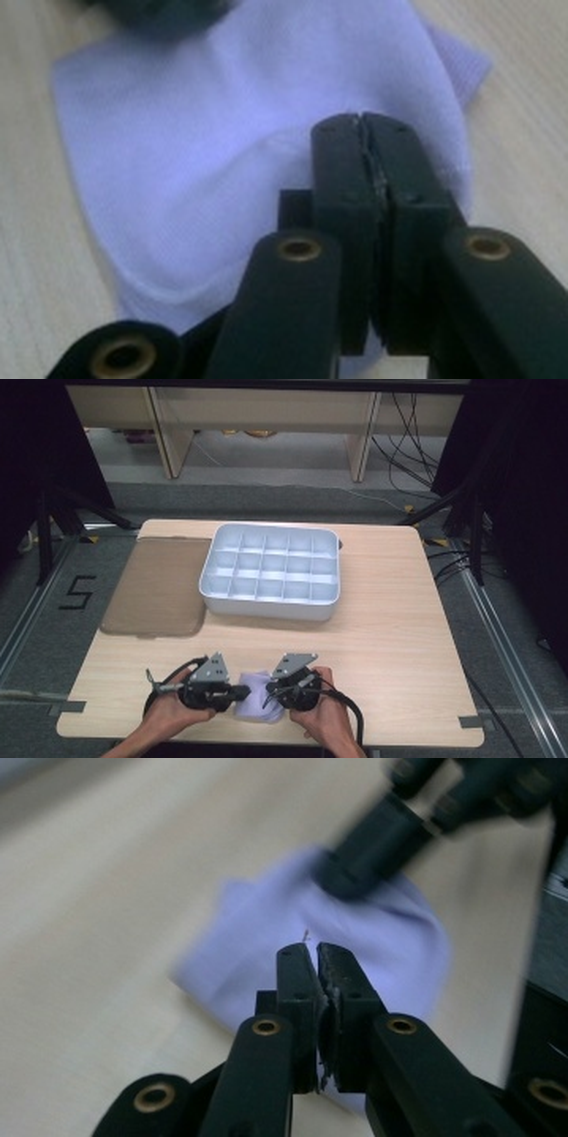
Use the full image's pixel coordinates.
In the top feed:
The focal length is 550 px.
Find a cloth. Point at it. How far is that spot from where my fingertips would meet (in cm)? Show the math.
Where the fingertips would meet: at (350, 163), depth ≈ 11.2 cm
Cloth: at (190, 132), depth ≈ 13.2 cm
Forward = object depth - fingertip depth = 13.2 - 11.2 = 2.0 cm
Right of the fingertips ≈ -3.7 cm
Down from the fingertips ≈ -0.6 cm
Distance = √(forward² + right² + down²) = √(2.0² + (-3.7)² + (-0.6)²) = 4.2 cm
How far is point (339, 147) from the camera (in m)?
0.090
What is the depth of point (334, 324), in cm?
5.6
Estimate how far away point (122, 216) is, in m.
0.130
